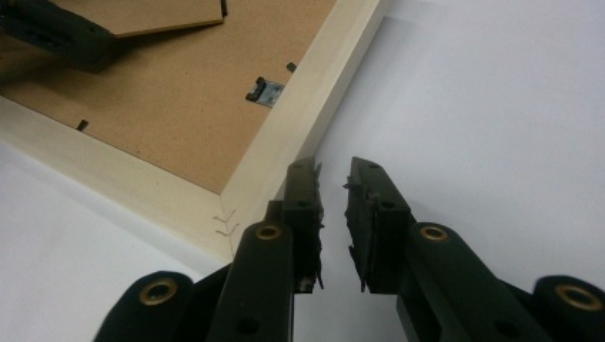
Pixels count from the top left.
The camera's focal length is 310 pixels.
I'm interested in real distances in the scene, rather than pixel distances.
Question: Kindly provide the distance between the spot at x=514, y=251 and the spot at x=541, y=205.
Answer: Estimated: 2.6cm.

Question: how far between the spot at x=367, y=241 and the spot at x=154, y=173
Answer: Just about 9.8cm.

Question: Could you estimate how far the spot at x=367, y=241 is from the camera?
Answer: It's 7.9cm away.

Question: Which of the two, the spot at x=17, y=205 or the spot at x=154, y=173, is further from the camera?
Answer: I'd go with the spot at x=17, y=205.

Question: If I'm looking through this camera, how far away is the spot at x=40, y=83?
Answer: Depth: 18.9cm.

Question: The spot at x=40, y=83 and the spot at x=328, y=63: distance?
Answer: 17.7cm or so.

Question: What is the depth value of the spot at x=328, y=63?
Answer: 15.3cm, roughly.

